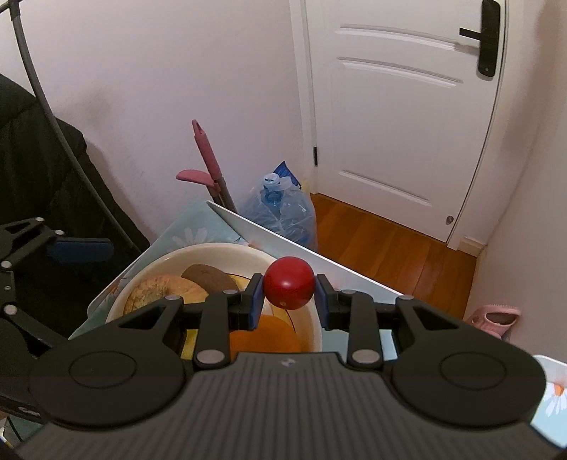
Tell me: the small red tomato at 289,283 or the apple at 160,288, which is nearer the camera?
The small red tomato is the nearer one.
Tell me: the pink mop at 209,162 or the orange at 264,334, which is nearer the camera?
The orange is the nearer one.
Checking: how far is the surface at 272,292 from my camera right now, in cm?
The surface at 272,292 sits about 13.0 centimetres away.
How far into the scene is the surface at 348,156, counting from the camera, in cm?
About 120.2 centimetres from the camera.
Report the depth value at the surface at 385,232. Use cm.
I'd estimate 126.4 centimetres.
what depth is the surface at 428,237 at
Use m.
That's 1.204 metres.
